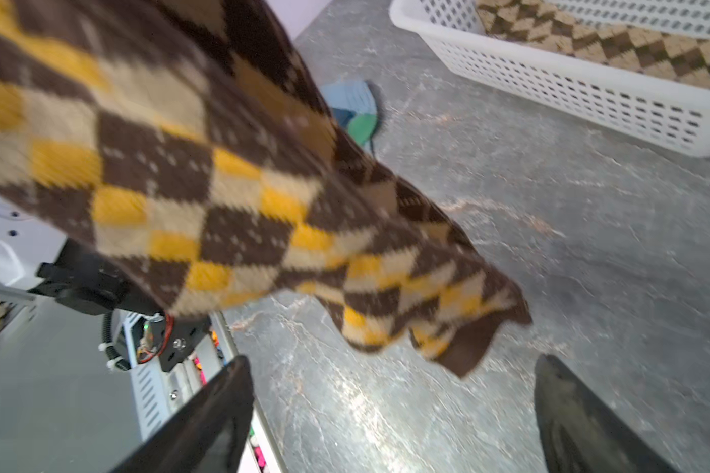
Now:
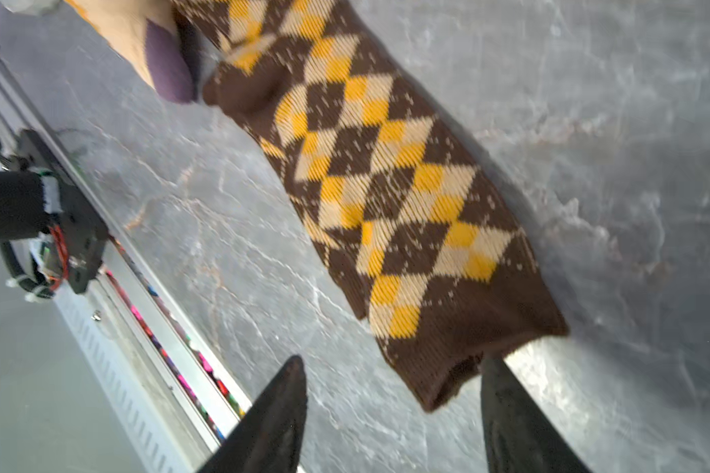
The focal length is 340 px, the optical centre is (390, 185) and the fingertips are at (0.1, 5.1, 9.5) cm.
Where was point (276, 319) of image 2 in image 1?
[340, 429]
